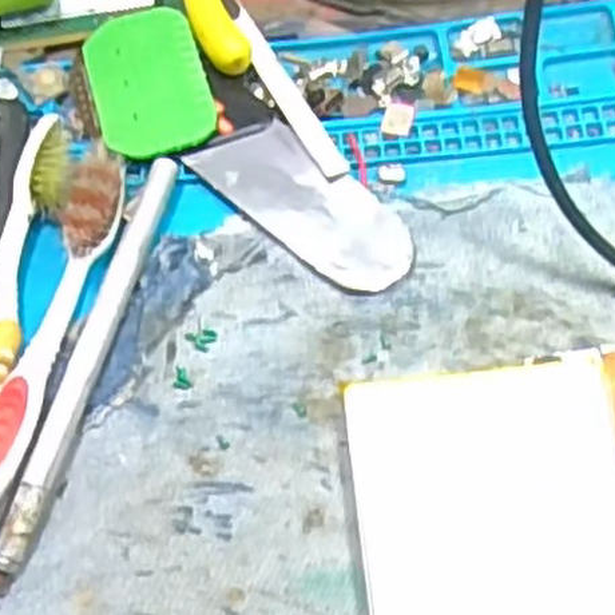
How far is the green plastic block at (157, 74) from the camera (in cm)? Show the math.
Endpoints: (127, 13), (165, 155)
Physical size ≈ 4.6 cm
Size in pixels = √((165 − 127)² + (155 − 13)²) = 147 px
Focal length ≈ 930 px
Depth = focal length × physical size ÷ size in pixels = 930 × 4.6 ÷ 147 = 29.1 cm
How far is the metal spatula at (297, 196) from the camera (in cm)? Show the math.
Endpoints: (225, 141), (400, 280)
Physical size ≈ 6.5 cm
Size in pixels = √((400 − 225)² + (280 − 141)²) = 223 px
Depth = focal length × physical size ÷ size in pixels = 930 × 6.5 ÷ 223 = 27.1 cm
